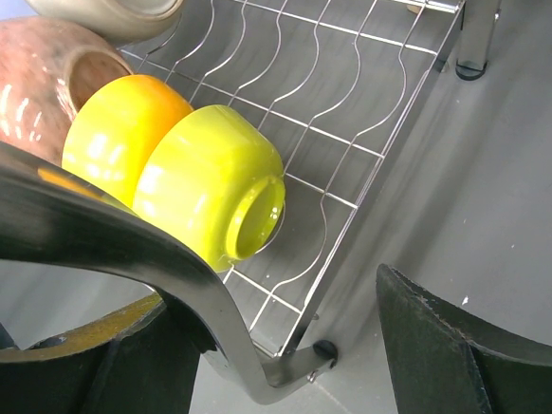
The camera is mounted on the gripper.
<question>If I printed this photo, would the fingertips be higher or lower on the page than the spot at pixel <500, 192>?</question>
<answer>lower</answer>
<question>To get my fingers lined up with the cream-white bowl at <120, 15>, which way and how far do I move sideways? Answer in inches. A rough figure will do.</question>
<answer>left by 5 inches</answer>
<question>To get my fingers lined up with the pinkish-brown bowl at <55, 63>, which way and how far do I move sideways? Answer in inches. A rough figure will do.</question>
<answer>left by 6 inches</answer>
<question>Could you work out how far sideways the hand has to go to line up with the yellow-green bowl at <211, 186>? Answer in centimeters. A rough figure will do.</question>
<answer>left by 4 centimeters</answer>
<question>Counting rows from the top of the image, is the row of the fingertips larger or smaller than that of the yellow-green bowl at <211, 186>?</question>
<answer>larger</answer>
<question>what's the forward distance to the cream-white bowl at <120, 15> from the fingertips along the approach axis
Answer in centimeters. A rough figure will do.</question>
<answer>approx. 22 centimeters</answer>
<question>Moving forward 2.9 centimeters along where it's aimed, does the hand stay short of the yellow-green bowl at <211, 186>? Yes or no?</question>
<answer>yes</answer>
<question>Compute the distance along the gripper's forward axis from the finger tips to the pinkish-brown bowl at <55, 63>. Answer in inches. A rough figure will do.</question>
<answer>approx. 6 inches</answer>
